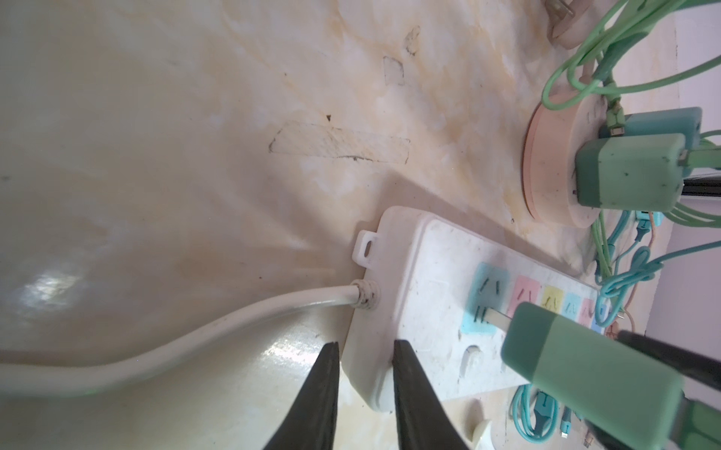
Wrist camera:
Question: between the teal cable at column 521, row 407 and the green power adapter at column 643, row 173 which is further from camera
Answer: the teal cable

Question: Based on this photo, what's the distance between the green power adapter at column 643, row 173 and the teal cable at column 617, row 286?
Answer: 12.0 cm

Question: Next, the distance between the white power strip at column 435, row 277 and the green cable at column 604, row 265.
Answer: 31.2 cm

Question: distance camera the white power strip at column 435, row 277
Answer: 10.6 cm

